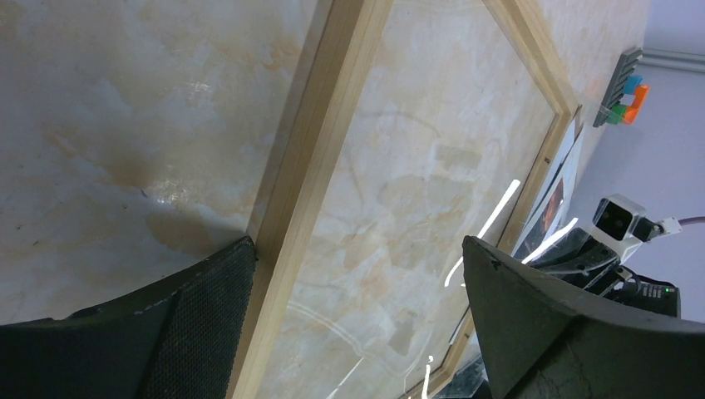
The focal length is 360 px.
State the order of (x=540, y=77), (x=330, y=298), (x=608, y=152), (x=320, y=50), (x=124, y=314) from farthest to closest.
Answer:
(x=608, y=152) → (x=540, y=77) → (x=330, y=298) → (x=320, y=50) → (x=124, y=314)

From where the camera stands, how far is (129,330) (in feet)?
0.221

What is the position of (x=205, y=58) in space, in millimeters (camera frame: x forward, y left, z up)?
(108, 46, 43)

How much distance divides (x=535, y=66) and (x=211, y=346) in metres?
0.337

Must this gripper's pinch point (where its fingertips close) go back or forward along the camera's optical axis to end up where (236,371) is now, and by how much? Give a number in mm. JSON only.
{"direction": "forward", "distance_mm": 21}

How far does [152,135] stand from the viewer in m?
0.106

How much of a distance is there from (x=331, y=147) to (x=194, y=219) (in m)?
0.063

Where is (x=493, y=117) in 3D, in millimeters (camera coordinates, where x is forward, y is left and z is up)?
(293, -110, 67)

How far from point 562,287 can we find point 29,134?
5.43 inches

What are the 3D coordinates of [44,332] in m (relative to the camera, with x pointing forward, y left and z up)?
(0.050, 0.044, -0.019)

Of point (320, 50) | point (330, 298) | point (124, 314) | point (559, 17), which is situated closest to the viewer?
point (124, 314)

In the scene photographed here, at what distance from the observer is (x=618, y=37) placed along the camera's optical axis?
0.537m

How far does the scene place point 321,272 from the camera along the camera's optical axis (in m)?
0.199

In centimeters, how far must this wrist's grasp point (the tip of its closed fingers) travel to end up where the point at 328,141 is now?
4.6

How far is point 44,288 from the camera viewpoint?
0.101 metres

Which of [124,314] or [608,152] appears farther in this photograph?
[608,152]

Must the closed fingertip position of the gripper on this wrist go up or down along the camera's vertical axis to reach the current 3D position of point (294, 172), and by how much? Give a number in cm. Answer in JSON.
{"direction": "up", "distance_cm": 3.0}

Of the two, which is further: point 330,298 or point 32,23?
point 330,298

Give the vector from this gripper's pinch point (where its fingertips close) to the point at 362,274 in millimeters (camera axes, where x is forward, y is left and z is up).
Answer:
(86, -3, -30)

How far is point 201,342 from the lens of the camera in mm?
98

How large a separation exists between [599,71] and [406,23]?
501 mm

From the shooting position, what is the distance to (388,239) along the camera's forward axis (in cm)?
24.2

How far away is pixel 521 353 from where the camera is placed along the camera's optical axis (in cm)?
9.4

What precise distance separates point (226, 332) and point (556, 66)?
37.4 cm

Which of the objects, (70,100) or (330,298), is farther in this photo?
(330,298)

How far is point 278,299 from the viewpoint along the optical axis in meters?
0.171

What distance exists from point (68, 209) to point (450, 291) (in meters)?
0.366
